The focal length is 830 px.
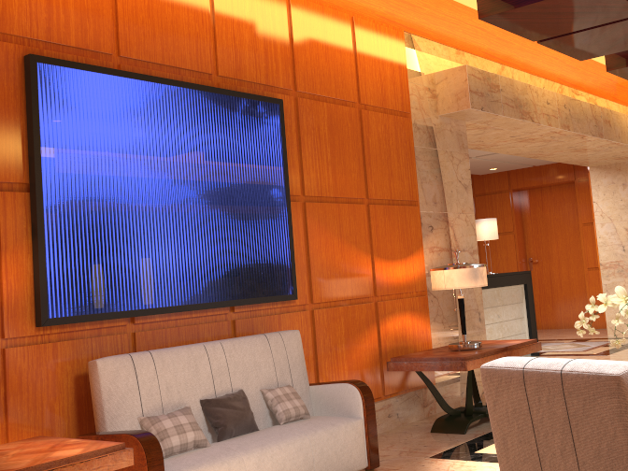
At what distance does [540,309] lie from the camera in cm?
1554

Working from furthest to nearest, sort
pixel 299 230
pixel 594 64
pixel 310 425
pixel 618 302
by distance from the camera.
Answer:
pixel 594 64 → pixel 299 230 → pixel 310 425 → pixel 618 302

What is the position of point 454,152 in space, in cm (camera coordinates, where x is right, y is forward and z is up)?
(138, 804, 81)

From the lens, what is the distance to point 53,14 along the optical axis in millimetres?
4699

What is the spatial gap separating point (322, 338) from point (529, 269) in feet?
33.8

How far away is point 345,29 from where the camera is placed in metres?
6.78

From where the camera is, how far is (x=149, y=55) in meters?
5.19

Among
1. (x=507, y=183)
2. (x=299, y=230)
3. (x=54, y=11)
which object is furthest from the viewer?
(x=507, y=183)

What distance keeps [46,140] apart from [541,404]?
125 inches

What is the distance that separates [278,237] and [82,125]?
167cm

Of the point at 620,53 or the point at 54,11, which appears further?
the point at 620,53

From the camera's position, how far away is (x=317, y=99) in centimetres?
645

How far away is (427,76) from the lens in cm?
780

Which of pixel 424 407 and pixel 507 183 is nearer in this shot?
pixel 424 407

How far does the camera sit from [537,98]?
882 cm

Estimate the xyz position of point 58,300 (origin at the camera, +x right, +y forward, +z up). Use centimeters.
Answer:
(-135, 451, -34)

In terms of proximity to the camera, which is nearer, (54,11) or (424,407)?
(54,11)

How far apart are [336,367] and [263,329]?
0.84 meters

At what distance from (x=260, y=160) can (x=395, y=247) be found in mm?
1754

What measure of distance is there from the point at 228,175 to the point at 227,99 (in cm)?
52

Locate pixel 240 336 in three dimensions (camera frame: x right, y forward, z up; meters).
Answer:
(-0.48, 5.56, -0.67)

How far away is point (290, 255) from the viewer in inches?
233

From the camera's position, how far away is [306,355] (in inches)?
237
